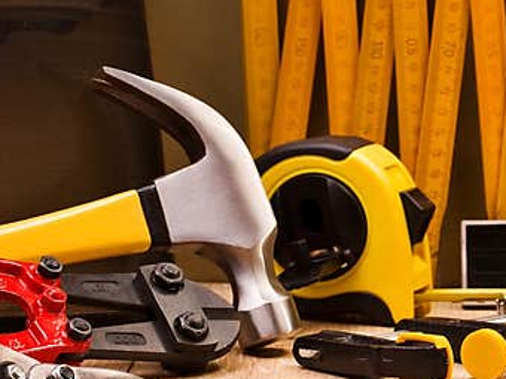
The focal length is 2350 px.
Quick check: how far is the point at column 494, row 61 from the claw hammer at column 168, row 210? (in cm) 23.0 cm
I'm trying to tell which is farther from the camera, the point at column 128, row 292 or the point at column 494, row 61. the point at column 494, row 61
Distance of the claw hammer from the lens? (in cm) 101.4 cm
what is distance of the yellow tape measure case at column 348, row 229 to the camera
(in cm) 106.5 cm
Let me know the depth of the point at column 295, row 185. (in cm) 107.0 cm
please estimate depth for the point at column 478, row 367
(in cm) 94.6 cm
